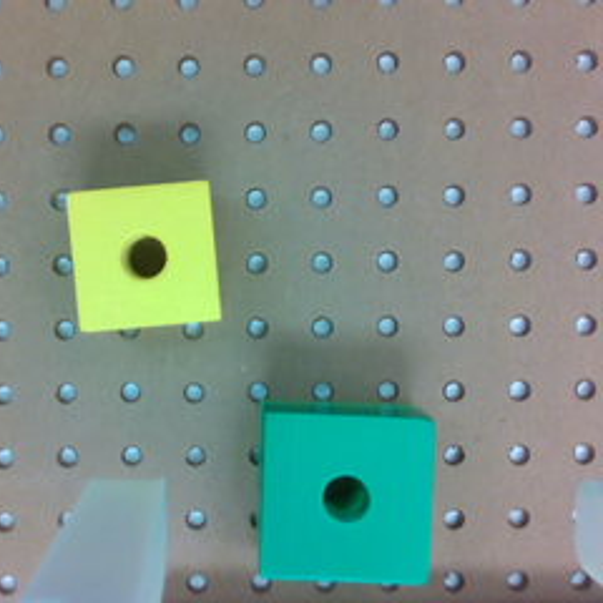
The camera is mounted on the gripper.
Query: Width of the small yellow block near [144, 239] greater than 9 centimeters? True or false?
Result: False.
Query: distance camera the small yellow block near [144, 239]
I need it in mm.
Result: 286
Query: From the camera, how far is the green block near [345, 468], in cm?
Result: 27.2
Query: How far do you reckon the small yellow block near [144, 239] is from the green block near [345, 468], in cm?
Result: 11.0
